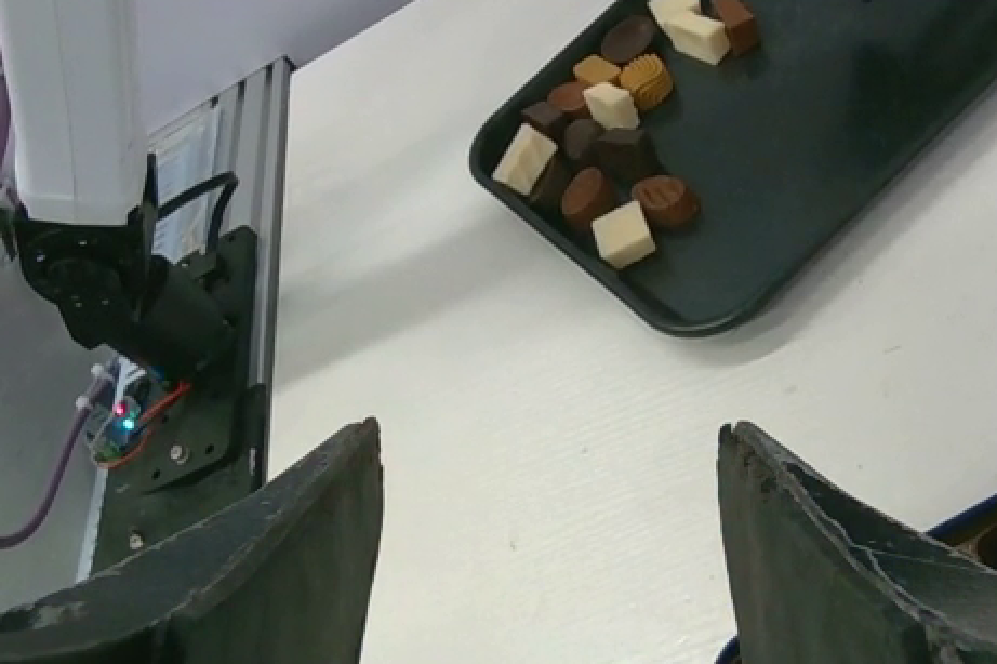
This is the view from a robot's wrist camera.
Query: Suppose the lens faces north horizontally: is the chocolate at pixel x=660, y=191 more to the east or west of the image centre?
Result: east
Query: Is it false that the chocolate at pixel x=660, y=191 sits right of the photo's centre?
Result: no
